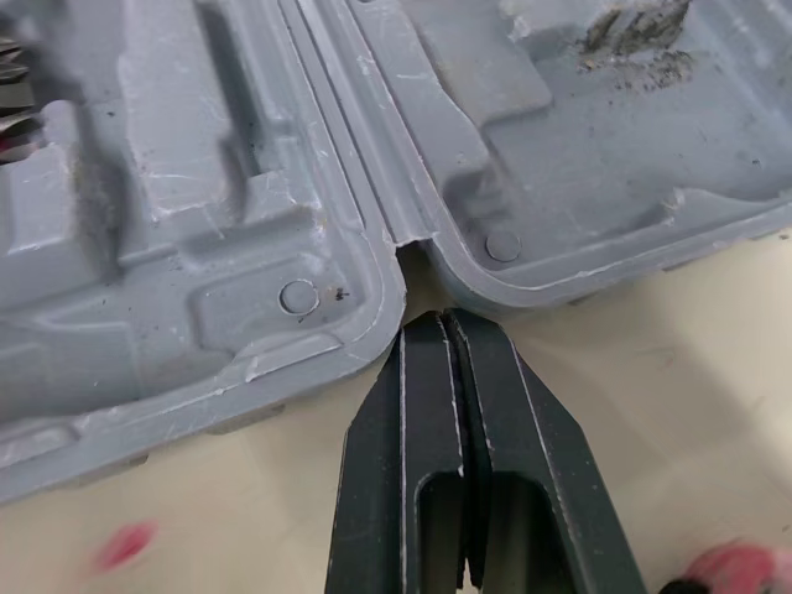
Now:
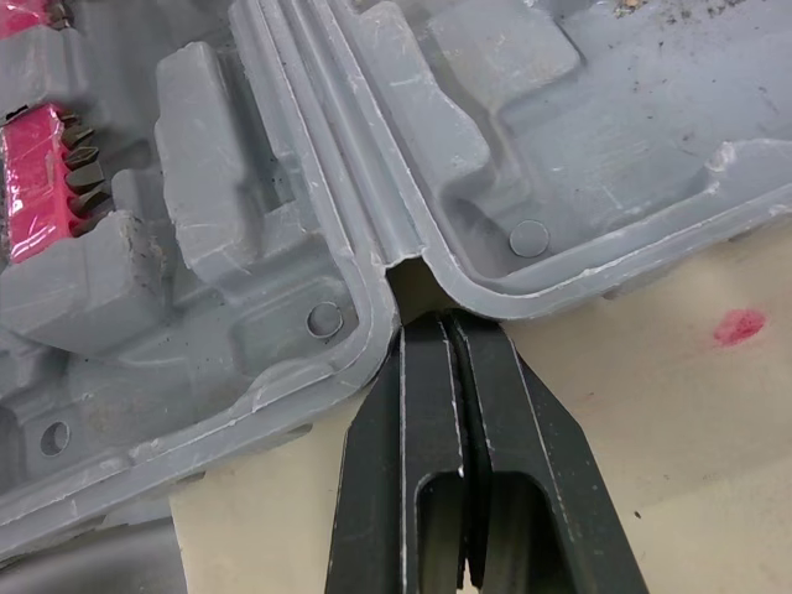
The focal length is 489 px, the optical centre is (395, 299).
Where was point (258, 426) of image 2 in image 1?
moved
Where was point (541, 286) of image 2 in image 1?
moved
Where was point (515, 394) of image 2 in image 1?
on the gripper
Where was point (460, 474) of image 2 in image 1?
on the gripper
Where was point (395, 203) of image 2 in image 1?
moved
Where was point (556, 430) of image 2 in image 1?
on the gripper
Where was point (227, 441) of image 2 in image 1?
moved
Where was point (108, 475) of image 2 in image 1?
moved
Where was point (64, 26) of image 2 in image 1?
out of view
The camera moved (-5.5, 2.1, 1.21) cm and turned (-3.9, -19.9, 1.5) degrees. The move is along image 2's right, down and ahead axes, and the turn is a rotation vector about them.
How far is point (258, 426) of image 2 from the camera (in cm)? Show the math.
Same point in image 1: it moved, so can't triangulate
Depth ≈ 7.8 cm
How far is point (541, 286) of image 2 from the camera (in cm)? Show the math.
Same point in image 1: it moved, so can't triangulate
Depth ≈ 7.5 cm
